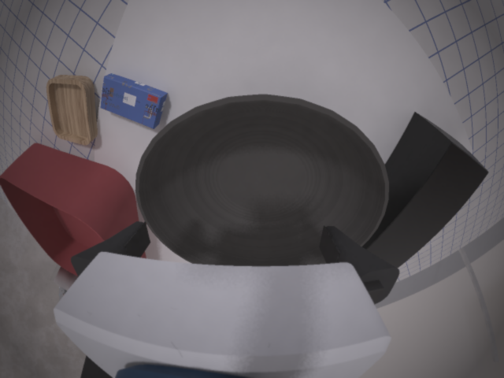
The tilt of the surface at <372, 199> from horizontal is 67°.
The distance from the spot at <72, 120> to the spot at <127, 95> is 3.6 inches.
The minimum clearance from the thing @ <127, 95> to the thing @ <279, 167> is 1.2 inches.
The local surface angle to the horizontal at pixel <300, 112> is 57°.
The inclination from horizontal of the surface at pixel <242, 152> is 1°.
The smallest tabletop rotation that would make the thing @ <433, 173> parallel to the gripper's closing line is 79°.
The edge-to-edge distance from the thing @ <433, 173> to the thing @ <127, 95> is 8.0 inches.
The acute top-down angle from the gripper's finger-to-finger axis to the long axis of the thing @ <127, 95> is 26°.
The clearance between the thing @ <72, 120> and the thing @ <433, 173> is 11.1 inches.
